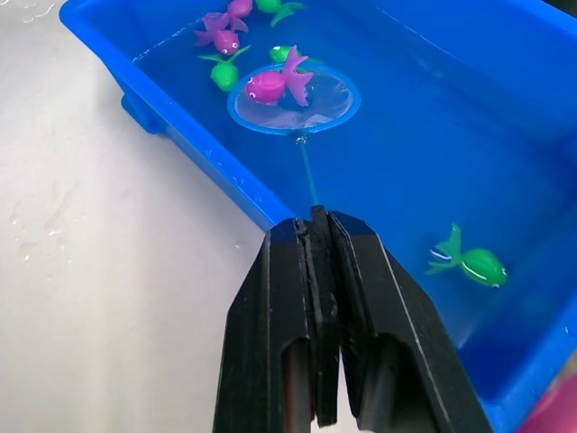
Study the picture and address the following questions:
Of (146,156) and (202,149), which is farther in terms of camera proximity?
(146,156)

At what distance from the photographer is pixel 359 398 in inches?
2.51

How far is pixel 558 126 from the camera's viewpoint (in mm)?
221

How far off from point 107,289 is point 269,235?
7.14 inches

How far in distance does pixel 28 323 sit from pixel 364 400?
0.229m

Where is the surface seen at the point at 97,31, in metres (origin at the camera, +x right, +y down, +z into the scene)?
(-0.121, -0.117, 0.222)

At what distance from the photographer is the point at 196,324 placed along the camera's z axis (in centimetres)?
20.7

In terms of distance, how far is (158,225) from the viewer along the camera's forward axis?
0.232m

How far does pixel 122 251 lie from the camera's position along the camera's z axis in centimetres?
22.6

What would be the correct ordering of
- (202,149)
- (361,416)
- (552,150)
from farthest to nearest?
(552,150) > (202,149) > (361,416)

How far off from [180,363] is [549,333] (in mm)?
176

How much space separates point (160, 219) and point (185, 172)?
37mm

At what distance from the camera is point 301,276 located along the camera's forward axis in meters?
0.065

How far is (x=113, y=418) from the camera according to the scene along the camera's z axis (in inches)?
7.45

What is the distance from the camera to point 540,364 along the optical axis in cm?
11.8

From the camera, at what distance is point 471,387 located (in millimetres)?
54

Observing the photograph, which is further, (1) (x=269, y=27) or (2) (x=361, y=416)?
(1) (x=269, y=27)

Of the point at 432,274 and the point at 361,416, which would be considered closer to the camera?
the point at 361,416

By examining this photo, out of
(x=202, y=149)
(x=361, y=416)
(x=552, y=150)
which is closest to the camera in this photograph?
(x=361, y=416)

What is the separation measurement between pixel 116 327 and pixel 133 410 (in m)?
0.047

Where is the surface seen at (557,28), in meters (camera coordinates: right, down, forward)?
(0.150, -0.104, 0.193)

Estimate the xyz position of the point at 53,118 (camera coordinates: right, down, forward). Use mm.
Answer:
(-183, -75, 271)

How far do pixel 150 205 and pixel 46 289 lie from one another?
8.1 centimetres
